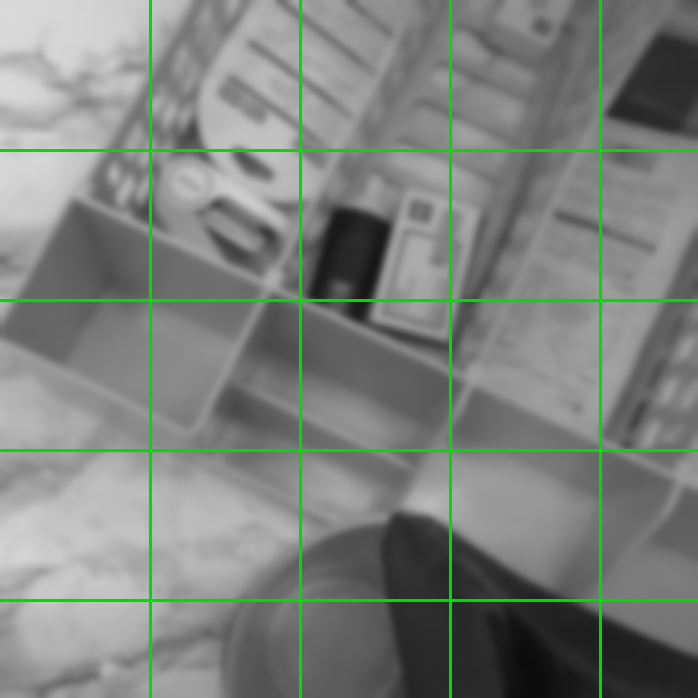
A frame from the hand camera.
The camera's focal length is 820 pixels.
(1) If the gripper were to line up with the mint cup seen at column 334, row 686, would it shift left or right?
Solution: right
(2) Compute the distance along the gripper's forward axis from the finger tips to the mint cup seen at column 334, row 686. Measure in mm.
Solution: 49
